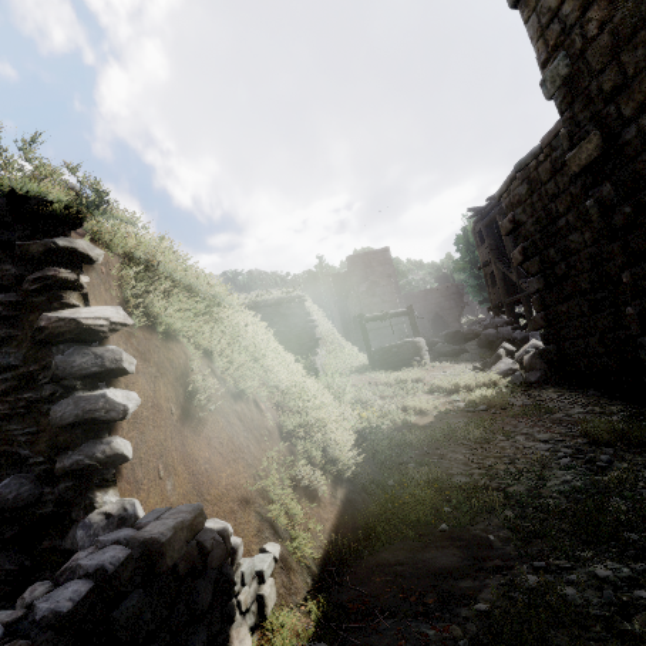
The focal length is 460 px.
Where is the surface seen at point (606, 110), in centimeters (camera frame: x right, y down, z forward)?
(372, -280, 587)

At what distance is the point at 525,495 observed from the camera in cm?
485

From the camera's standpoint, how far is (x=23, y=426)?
2519mm

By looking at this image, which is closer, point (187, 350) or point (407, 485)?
point (187, 350)

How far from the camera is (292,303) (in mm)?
17469

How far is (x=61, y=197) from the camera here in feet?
8.93

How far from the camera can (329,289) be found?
45.2 m

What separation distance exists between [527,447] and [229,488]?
4839 millimetres

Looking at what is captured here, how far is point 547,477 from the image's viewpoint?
5412 millimetres

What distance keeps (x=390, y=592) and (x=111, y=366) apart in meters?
2.41

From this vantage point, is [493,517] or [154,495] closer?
[154,495]

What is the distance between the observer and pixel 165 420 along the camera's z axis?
3.12 m

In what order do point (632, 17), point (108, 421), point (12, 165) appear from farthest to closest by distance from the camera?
point (632, 17), point (12, 165), point (108, 421)

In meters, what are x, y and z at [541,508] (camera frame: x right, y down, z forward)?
(2.10, 1.77, 4.57)

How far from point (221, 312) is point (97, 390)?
2.35m

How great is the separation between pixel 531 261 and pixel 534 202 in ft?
4.55

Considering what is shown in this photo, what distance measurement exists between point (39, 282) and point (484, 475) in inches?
204

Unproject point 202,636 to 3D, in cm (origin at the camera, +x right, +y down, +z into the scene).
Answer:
(-56, 144, 220)

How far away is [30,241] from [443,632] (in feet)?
10.9

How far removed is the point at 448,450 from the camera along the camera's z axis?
22.1ft

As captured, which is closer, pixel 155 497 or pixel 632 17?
pixel 155 497

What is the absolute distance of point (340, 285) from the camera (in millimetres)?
47068

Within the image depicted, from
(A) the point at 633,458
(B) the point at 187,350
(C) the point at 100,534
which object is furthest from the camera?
(A) the point at 633,458
